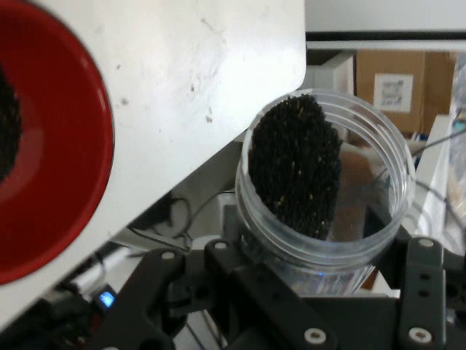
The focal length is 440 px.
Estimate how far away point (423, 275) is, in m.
0.12
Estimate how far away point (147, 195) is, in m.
0.43
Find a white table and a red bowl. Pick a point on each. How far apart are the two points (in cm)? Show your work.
White table: pixel (204, 80), depth: about 48.0 cm
Red bowl: pixel (69, 167), depth: about 30.2 cm
Offset in the image plane: about 12.6 cm
Depth offset = 48.0 - 30.2 = 17.8 cm
Total distance = sqrt(offset in the image plane^2 + depth offset^2) = sqrt(12.6^2 + 17.8^2) = 21.8 cm
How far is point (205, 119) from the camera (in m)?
0.49
